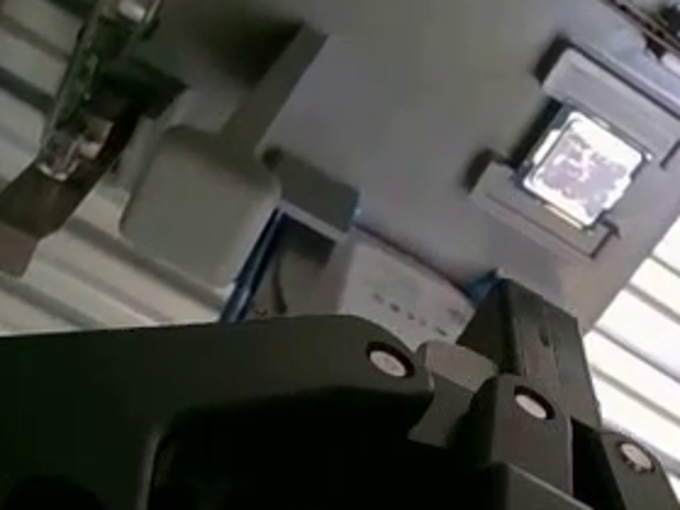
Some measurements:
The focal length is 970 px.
**How much further away from here is the surface at (244,23) than the surface at (147,247)? (in centimeters) Digits only.**
11.3

**Where along the depth axis is the surface at (15,28), counting from the camera? (in centimeters) Digits only.**
36.8

**Is the surface at (32,433) less than 3 centimeters out from the lens? Reply YES or NO.**
NO

**How far back from the lens is the surface at (603,496)? (in centimeters) Digits only.**
11.0

**Give me the range from the camera to the surface at (193,57). (in centimeters) Digits only.**
35.5

